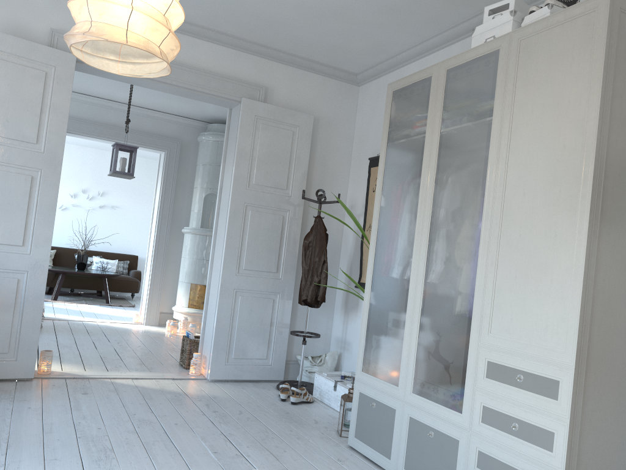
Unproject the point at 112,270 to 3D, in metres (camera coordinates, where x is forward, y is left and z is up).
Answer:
(10.17, 3.77, -0.47)

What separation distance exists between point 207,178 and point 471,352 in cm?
524

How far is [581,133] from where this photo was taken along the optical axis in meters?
2.05

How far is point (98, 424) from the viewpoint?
3088 mm

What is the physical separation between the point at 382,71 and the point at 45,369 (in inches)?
141

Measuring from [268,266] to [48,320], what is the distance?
3.58 metres

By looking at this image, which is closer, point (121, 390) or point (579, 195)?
point (579, 195)

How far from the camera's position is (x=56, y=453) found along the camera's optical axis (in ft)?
8.53

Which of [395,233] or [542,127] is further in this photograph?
[395,233]

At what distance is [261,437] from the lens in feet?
10.4

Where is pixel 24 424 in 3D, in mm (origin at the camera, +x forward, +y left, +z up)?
(2947, 1571, -975)

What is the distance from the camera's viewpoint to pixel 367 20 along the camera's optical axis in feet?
12.7

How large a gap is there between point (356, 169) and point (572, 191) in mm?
3010

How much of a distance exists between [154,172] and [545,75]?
983cm

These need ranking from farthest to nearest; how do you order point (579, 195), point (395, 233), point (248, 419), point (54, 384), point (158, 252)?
point (158, 252) → point (395, 233) → point (54, 384) → point (248, 419) → point (579, 195)

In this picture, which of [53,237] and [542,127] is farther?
[53,237]

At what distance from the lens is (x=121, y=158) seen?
5422 mm

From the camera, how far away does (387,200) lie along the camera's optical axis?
5.97 m

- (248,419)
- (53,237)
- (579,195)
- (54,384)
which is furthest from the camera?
(53,237)

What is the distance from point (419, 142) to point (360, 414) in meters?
3.42

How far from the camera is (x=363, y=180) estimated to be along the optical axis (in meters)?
4.82

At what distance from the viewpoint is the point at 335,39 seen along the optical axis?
4.26 metres

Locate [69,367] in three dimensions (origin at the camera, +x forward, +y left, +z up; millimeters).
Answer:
(4352, 1956, -983)
